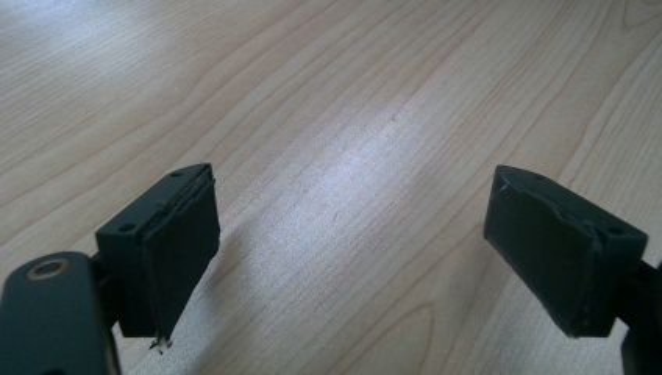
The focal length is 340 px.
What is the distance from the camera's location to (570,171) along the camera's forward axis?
13.3 cm

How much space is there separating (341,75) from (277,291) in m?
0.095

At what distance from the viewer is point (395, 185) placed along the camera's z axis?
0.127 m

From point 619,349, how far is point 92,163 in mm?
189

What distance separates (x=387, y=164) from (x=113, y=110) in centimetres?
11.2

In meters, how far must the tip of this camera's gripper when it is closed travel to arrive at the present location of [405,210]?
0.021

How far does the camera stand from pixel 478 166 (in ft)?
0.434

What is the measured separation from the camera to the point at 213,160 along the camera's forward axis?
0.421ft

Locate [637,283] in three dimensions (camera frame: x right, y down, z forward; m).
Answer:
(0.058, 0.018, 0.064)

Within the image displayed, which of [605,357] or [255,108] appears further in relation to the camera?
[255,108]

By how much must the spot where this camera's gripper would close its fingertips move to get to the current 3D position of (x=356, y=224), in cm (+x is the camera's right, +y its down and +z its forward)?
(-0.1, 1.1, 0.8)

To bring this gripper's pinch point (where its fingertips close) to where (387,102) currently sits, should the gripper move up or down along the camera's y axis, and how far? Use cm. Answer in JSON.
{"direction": "up", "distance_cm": 3.8}

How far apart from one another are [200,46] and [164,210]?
11.0cm

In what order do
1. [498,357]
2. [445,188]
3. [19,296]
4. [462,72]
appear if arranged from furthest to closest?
[462,72] → [445,188] → [498,357] → [19,296]

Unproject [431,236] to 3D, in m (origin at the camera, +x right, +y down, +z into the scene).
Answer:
(0.035, 0.017, 0.119)

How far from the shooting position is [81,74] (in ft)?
0.471

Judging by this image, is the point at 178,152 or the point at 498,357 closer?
the point at 498,357

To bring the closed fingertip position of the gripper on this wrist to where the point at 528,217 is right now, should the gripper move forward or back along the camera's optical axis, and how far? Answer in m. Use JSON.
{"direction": "back", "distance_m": 0.031}

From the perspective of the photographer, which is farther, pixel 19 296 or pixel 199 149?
pixel 199 149

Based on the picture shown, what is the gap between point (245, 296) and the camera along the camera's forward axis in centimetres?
10.7

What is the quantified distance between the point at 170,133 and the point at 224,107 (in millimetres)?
23

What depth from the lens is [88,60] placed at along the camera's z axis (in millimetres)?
147

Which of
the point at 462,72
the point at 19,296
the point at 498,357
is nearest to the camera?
the point at 19,296

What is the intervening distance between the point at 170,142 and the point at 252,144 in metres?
0.031

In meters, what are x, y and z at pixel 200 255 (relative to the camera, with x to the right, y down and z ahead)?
(-0.033, 0.017, 0.087)

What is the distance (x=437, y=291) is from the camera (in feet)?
0.363

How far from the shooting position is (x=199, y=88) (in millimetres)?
143
